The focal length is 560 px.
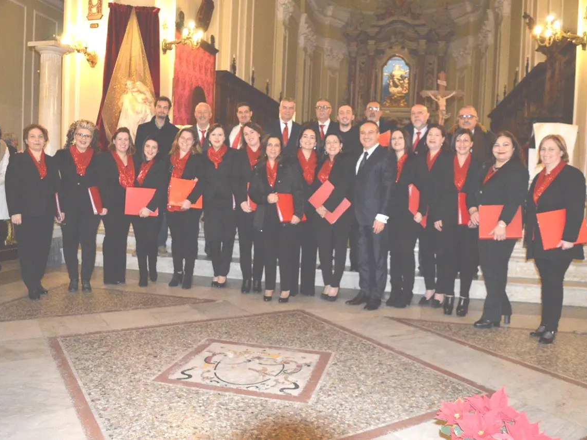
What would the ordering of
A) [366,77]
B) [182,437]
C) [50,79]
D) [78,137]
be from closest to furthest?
[182,437], [78,137], [50,79], [366,77]

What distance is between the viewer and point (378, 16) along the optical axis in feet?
58.7

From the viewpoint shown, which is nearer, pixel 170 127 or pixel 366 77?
pixel 170 127

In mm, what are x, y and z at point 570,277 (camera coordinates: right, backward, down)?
(2904, -5910, 602)

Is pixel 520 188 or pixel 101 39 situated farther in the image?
pixel 101 39

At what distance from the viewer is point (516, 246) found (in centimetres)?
627

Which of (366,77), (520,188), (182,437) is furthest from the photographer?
(366,77)

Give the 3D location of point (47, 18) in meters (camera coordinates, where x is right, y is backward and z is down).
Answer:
(-5.31, -12.08, -4.35)

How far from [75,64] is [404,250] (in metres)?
6.36

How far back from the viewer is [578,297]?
5.44 metres

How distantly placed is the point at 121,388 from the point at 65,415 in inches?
14.4

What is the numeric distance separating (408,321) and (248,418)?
2.24 meters

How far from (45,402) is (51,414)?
16 centimetres

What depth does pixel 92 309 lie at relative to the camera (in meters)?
4.51

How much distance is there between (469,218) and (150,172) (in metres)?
2.95

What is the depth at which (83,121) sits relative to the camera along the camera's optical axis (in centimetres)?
510

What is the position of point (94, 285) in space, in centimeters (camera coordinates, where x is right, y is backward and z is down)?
(-195, -548, 64)

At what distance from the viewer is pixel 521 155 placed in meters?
4.35

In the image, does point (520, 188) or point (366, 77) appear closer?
point (520, 188)

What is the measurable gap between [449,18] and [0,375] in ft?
58.1

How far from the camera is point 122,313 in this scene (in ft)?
14.4

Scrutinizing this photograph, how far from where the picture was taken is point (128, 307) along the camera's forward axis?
4622 millimetres

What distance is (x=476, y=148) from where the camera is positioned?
218 inches
